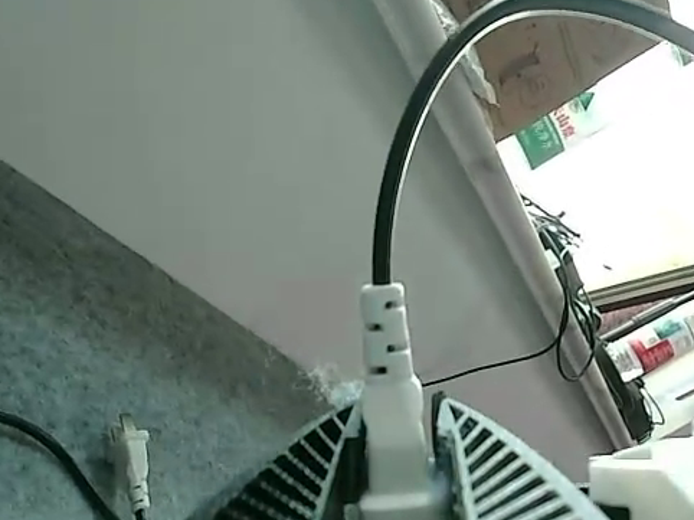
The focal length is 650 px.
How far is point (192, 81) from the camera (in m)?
0.388
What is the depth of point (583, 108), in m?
0.577
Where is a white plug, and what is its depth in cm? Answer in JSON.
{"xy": [128, 440], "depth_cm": 34.2}
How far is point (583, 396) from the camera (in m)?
0.827
